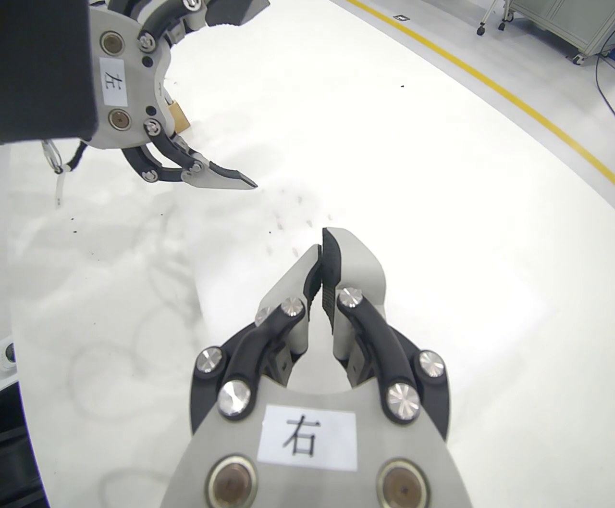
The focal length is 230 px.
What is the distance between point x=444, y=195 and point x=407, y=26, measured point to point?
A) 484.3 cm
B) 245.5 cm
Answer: B)
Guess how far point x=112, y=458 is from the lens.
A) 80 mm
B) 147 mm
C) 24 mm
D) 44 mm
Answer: B)
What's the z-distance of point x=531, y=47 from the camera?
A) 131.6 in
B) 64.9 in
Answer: B)
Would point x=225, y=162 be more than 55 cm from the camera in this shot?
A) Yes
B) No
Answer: B)
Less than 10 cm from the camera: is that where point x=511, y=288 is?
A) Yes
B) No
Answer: B)
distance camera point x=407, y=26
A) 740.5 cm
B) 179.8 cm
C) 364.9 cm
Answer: B)
